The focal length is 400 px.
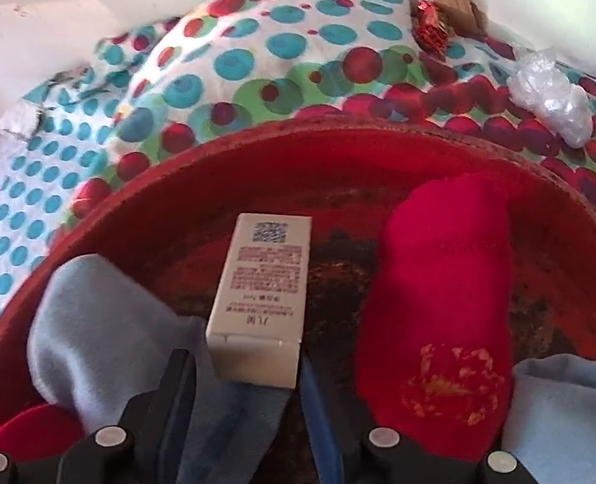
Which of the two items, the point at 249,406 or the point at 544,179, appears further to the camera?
the point at 544,179

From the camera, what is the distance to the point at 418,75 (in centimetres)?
23.7

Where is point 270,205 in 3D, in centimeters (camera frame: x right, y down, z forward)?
(-1.3, -1.7, 18.9)

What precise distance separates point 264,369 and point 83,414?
6.1cm

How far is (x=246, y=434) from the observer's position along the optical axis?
0.122 meters

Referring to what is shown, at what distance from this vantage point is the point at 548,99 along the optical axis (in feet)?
0.692

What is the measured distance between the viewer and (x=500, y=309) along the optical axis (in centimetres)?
11.3

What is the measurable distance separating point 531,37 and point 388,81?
0.176 m

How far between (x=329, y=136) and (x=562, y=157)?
0.170m

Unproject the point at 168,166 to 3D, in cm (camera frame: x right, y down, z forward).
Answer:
(-5.3, -3.2, 15.8)

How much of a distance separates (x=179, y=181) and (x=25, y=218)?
12.66 inches

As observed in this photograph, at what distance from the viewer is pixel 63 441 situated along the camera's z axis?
0.099 m

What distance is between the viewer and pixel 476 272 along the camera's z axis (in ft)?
0.379

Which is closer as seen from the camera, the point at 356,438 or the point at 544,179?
the point at 356,438

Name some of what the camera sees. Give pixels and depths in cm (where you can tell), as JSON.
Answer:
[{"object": "beige carton", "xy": [260, 296], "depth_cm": 12.4}, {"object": "light blue sock", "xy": [570, 430]}, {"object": "grey sock", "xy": [108, 332], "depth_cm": 11.6}, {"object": "red sock", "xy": [442, 319], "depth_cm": 11.6}]

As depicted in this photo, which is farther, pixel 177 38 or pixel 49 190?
pixel 49 190

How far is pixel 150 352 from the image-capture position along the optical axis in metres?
0.121

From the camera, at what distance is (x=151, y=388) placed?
114 mm
